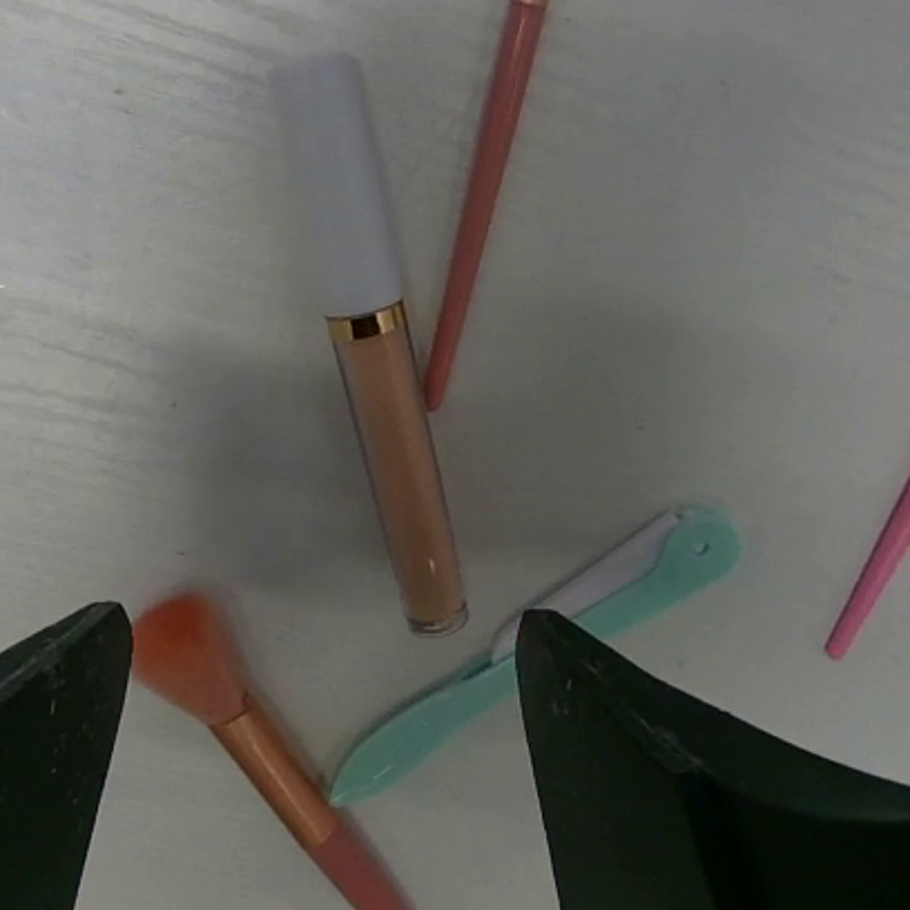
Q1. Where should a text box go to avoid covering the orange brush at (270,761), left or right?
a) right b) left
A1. a

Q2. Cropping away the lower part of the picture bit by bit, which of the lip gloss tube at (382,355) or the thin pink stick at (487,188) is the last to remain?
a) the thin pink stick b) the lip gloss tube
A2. a

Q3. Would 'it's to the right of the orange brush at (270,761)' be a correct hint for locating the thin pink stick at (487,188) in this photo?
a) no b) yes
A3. b

